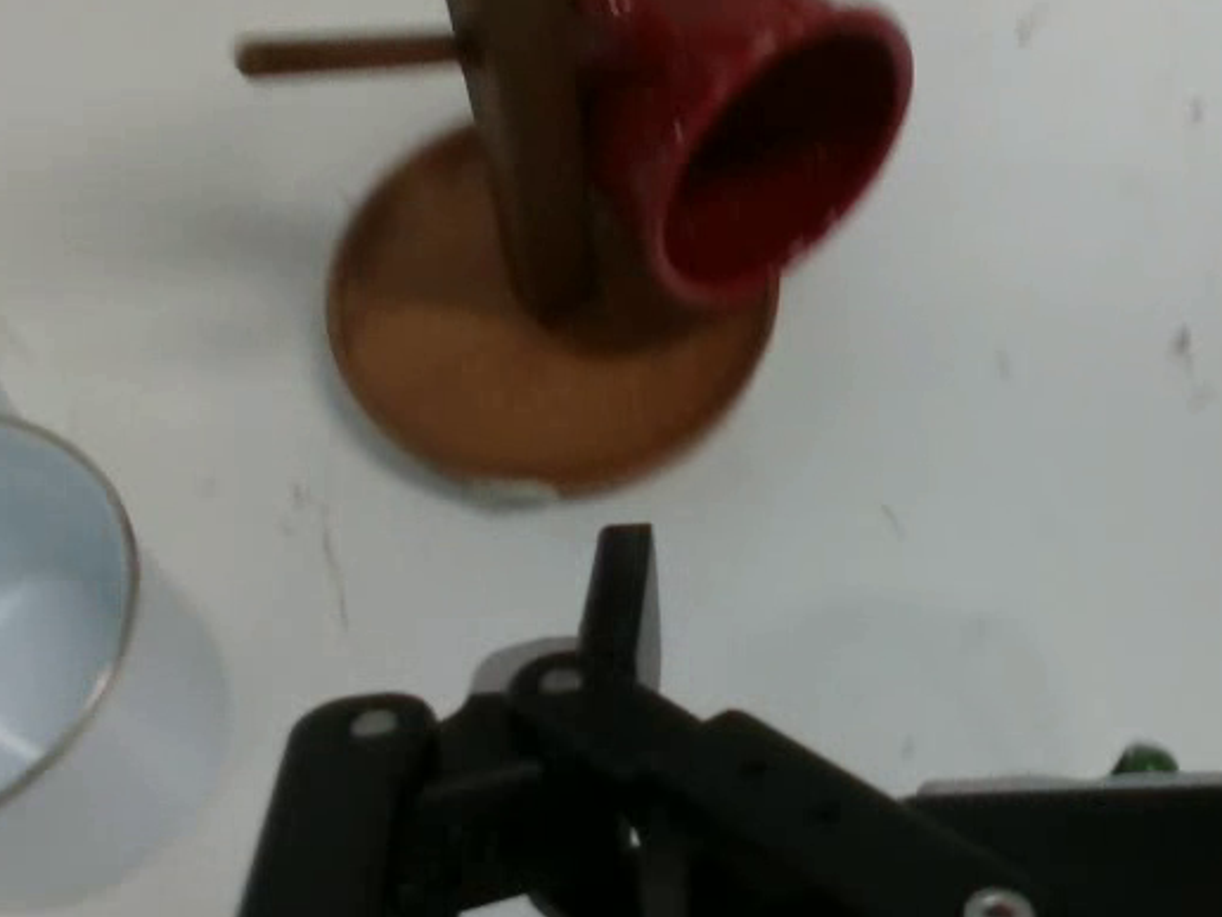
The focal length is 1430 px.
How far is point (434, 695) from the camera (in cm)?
42.4
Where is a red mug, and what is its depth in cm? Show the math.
Location: (782, 107)
Endpoints: (585, 106), (909, 80)
Size in pixels = √((909 − 585)² + (106 − 80)²) = 325 px
Physical size ≈ 9.6 cm
Depth = focal length × physical size / size in pixels = 1430 × 9.6 / 325 = 42.2 cm
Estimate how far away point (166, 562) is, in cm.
44.1
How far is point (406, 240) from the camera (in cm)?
48.0
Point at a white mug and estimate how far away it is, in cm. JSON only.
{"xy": [114, 759], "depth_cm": 35.4}
